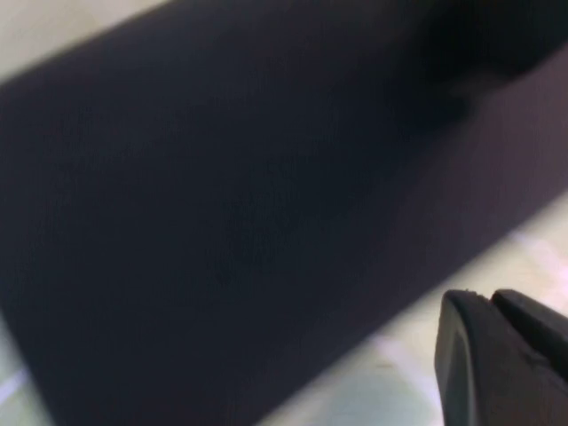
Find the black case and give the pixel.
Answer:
[222, 204]

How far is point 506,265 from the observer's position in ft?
0.499

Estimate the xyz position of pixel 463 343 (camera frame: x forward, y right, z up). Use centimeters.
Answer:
(8.7, 3.0, -2.0)

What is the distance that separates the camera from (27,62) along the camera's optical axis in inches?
5.24

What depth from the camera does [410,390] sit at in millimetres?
140

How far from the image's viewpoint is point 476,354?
0.082 metres

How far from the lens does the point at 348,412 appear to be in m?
0.134

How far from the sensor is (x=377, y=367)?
139mm

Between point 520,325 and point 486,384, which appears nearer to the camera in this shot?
point 486,384

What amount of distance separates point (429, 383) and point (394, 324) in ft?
0.059

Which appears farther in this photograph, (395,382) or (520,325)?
(395,382)

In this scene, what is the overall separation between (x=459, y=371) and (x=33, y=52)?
12.1 centimetres

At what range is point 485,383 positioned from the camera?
2.88 inches

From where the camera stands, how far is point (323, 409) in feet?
0.436

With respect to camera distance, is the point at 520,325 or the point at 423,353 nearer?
the point at 520,325

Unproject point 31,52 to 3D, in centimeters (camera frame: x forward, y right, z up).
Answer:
(13.4, -6.2, 4.2)

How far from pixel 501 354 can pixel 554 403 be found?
0.015 m
